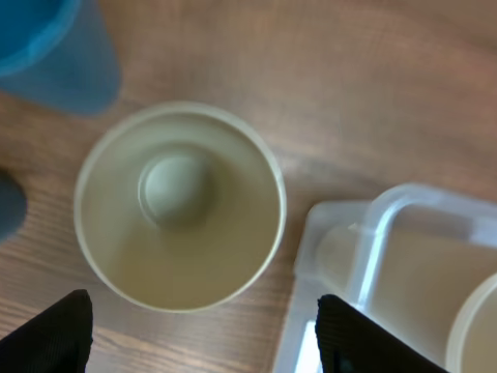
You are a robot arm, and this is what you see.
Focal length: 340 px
After going 20 in forward, am I still short of the beige cup near <181, 198>? True or false? -> false
Looking at the image, how far left or right of the fingertips is the beige cup near <181, 198> (inches)? -> left 0.9
